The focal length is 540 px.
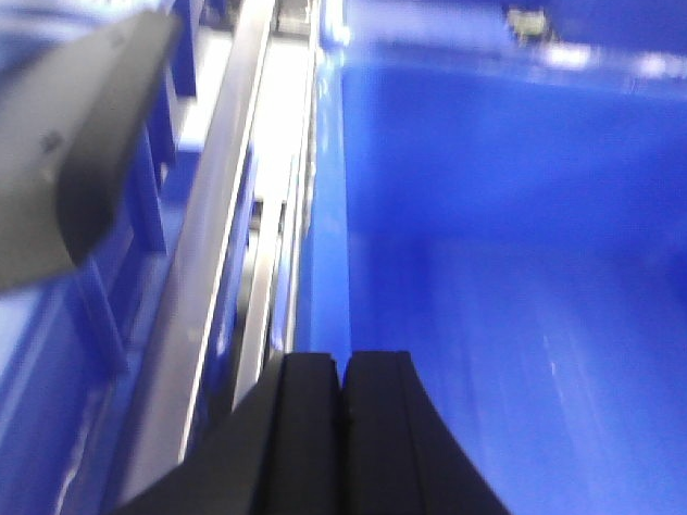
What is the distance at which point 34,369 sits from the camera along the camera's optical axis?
0.718 feet

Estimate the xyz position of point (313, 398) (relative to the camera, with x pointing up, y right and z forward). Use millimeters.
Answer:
(-26, -5, 100)

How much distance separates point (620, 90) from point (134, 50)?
11.69 inches

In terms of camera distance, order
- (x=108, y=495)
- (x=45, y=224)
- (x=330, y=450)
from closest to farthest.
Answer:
1. (x=330, y=450)
2. (x=45, y=224)
3. (x=108, y=495)

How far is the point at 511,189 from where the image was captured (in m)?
0.411

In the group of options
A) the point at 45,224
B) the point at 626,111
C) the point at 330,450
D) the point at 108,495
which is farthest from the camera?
the point at 626,111

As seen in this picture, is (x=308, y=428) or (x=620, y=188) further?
(x=620, y=188)

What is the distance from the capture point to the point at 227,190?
0.432 metres

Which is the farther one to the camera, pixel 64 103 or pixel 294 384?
pixel 64 103

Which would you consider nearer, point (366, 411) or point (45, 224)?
point (366, 411)

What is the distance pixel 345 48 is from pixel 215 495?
0.300 metres

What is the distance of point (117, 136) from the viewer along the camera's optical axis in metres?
0.219

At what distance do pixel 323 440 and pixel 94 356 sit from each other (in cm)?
27.5

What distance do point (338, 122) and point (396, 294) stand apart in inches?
6.68

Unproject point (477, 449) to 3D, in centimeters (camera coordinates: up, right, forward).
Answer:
(-12.1, 8.4, 34.9)

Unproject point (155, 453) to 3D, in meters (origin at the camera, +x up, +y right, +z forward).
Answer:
(-0.106, -0.101, 0.295)

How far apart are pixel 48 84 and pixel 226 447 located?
0.252 meters

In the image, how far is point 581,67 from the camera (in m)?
0.351

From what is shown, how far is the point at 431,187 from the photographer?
0.409m

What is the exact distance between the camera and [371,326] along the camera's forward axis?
15.71 inches

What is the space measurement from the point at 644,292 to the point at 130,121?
1.360 ft

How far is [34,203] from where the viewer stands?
196mm

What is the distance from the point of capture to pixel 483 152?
1.256 feet
